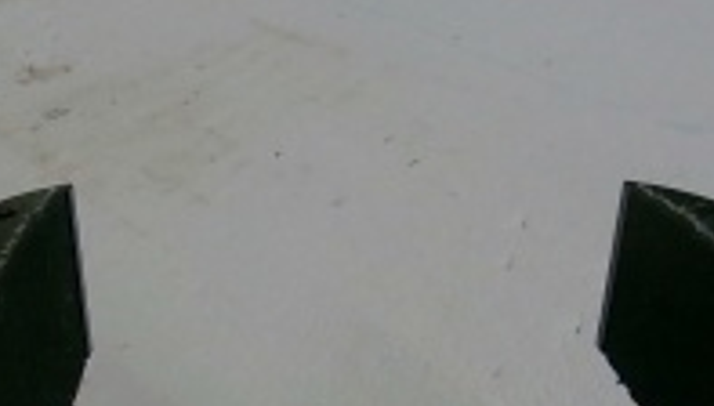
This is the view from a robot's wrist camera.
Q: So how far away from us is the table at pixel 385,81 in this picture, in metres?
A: 0.301 metres
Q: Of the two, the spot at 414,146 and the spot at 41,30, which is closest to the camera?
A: the spot at 414,146
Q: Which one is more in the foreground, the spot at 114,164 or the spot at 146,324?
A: the spot at 146,324
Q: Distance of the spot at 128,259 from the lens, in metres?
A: 0.220 metres
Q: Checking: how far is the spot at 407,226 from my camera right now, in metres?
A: 0.237 metres
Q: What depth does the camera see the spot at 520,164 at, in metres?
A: 0.264 metres
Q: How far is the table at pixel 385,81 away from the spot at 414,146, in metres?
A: 0.042 metres
